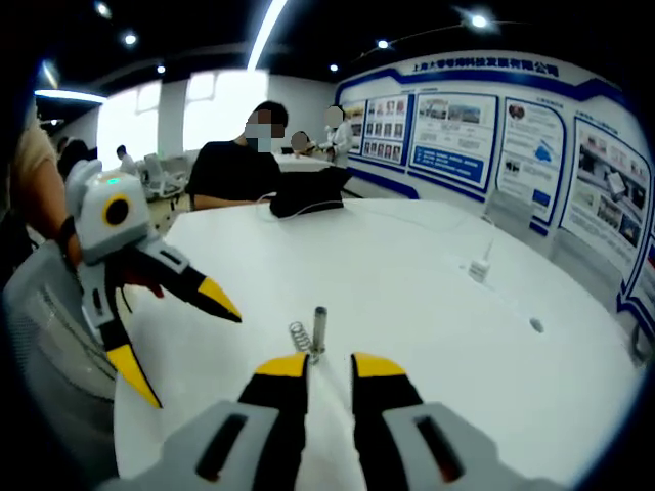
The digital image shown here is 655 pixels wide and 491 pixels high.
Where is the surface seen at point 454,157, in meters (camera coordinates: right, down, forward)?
(1.368, -1.059, 1.918)

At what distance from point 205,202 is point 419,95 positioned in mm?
2783

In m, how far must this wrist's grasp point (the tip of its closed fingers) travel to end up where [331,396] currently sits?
0.078

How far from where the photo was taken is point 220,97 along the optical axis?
3.017m

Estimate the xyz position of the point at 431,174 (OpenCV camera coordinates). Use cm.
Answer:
(122.2, -95.6, 229.2)

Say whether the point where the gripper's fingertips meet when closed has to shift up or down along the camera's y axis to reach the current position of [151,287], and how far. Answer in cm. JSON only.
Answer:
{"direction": "up", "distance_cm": 2.4}

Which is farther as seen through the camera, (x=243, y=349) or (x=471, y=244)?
(x=471, y=244)

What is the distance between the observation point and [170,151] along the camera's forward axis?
10.056 feet

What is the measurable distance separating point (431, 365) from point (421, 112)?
9.603ft

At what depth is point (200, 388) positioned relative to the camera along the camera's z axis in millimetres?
145

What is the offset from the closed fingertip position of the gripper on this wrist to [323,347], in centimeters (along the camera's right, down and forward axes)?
(-1.1, 3.6, 8.3)

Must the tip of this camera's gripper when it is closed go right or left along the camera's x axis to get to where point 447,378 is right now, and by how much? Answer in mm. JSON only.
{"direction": "right", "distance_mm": 122}

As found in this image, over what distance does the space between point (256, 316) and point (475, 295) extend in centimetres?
35.4

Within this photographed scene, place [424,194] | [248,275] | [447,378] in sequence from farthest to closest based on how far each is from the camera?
[424,194], [248,275], [447,378]

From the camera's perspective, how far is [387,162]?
2981 millimetres

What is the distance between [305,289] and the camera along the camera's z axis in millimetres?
300

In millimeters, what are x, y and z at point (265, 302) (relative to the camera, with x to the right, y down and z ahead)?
(-85, 64, 267)

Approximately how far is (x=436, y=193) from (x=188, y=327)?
2664mm

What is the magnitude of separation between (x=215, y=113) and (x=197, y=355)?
4.643 meters

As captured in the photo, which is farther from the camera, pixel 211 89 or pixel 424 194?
pixel 211 89

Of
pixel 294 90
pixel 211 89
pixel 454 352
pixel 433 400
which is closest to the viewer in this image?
pixel 433 400

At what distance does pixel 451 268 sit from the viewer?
15.30 inches

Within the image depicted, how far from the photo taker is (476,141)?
160.7cm

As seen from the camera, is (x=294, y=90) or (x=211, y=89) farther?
(x=294, y=90)

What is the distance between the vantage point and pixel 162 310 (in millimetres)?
217

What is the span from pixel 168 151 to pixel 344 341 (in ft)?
15.773

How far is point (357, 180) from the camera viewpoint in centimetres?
382.4
